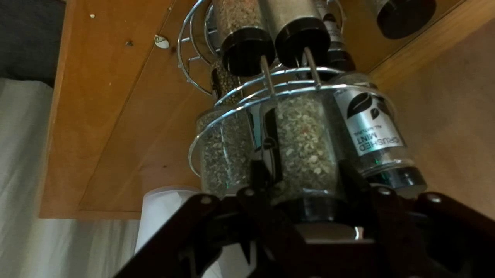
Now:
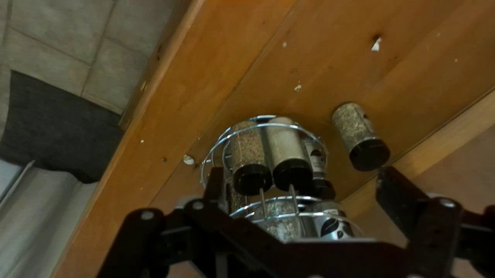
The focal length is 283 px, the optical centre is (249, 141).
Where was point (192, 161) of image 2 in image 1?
[166, 44]
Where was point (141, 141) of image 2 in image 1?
[91, 16]
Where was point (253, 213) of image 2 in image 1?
[252, 94]
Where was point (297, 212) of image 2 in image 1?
[318, 85]
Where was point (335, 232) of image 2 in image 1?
[367, 112]
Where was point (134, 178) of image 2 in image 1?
[97, 71]
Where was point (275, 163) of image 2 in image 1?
[278, 28]
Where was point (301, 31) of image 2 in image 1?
out of view
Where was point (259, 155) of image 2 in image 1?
[255, 17]
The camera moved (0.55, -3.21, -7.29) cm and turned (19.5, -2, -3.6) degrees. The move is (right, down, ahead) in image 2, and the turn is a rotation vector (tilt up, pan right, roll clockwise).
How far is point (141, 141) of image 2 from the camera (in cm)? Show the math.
Match in image 1: (91, 16)
Lens distortion: small
Without the rotation = (91, 16) rotated by (-19.5, 2, 3.6) degrees = (121, 113)
Parallax in y = 113 - 141 = -28 px
Pixels from centre = 113 - 141 = -28 px
Depth = (focal length · move down - pixels from centre · move ahead) / parallax = (283 · (-3.21) - (-28) · (-7.29)) / (-28) = (-908.43 - 204.12) / (-28) = -1112.55 / (-28) = 39.7 cm
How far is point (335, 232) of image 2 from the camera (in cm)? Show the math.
Match in image 1: (367, 112)
Lens distortion: small
Without the rotation = (367, 112) rotated by (-19.5, 2, 3.6) degrees = (381, 218)
Parallax in x = 381 - 335 = 46 px
Pixels from centre = 381 - 249 = 132 px
Depth = (focal length · move right - pixels from centre · move ahead) / parallax = (283 · 0.55 - 132 · (-7.29)) / 46 = (155.65 - (-962.28)) / 46 = 1117.93 / 46 = 24.3 cm
